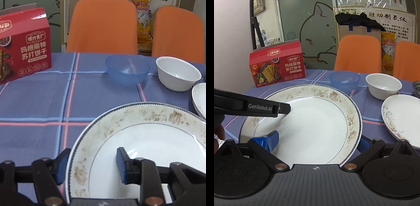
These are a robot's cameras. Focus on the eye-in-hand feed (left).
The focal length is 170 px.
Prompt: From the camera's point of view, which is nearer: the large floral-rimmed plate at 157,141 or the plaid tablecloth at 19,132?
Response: The large floral-rimmed plate.

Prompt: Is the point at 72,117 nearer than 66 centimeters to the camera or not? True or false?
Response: True.

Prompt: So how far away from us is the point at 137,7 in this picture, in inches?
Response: 43.0 inches.

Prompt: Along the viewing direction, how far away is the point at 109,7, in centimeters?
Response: 78.8 centimeters.

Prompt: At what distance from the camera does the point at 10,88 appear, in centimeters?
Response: 33.4 centimeters.

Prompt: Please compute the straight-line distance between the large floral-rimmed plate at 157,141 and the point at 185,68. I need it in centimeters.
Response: 30.7 centimeters.

